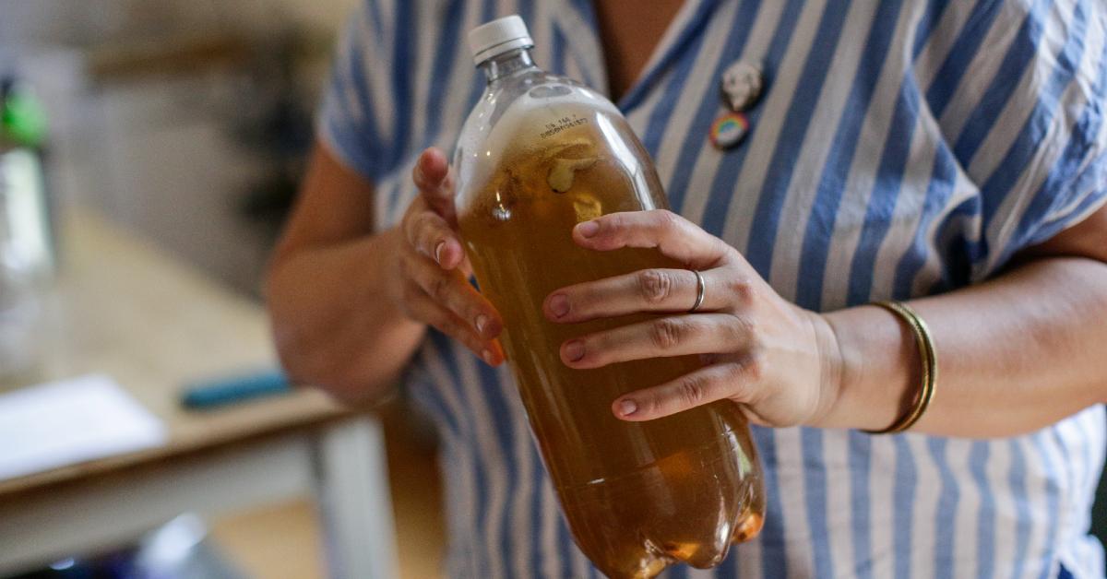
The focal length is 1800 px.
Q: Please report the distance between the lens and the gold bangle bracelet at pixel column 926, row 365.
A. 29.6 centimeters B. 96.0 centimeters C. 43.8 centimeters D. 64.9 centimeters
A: B
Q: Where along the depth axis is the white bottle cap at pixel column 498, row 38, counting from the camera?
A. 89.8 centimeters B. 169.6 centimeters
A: A
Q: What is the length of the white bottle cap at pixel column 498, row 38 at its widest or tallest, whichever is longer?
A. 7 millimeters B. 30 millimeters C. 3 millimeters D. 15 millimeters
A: B
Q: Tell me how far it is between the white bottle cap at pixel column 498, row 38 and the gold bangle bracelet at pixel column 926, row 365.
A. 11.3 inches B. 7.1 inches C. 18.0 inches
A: A
